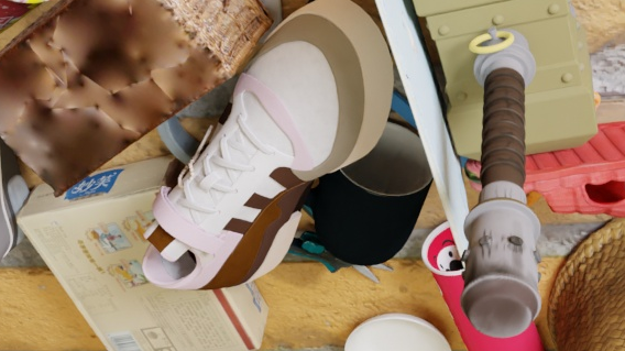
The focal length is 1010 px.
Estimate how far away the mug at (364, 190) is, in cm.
82.2
